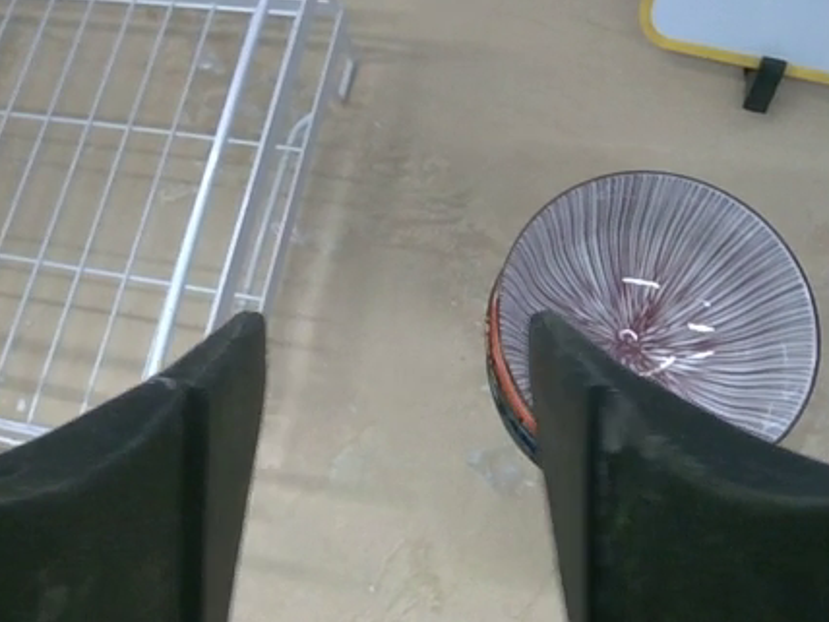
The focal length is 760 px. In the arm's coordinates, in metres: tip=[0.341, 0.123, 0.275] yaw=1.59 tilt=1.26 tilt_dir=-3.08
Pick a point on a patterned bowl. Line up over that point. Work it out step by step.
Patterned bowl: pixel (657, 264)
Going straight down, the gripper lands at: (465, 458)
Offset right in the picture ≈ 0.084 m
Offset up in the picture ≈ 0.063 m
Picture right, in the arm's axes = (cos(yaw), sin(yaw)) = (cos(1.59), sin(1.59)) = (-0.019, 1.000)
Picture up, in the arm's axes = (-sin(yaw), cos(yaw)) = (-1.000, -0.019)
Move = offset right × picture right + offset up × picture up = 0.084 × (-0.019, 1.000) + 0.063 × (-1.000, -0.019) = (-0.065, 0.083) m
Goal = tip + move = (0.341, 0.123) + (-0.065, 0.083) = (0.276, 0.206) m
Length of the move = √((-0.065)² + 0.083²) = 0.105 m
Lined up before the move (within 0.02 m)? 0.105 ≥ 0.02, so no
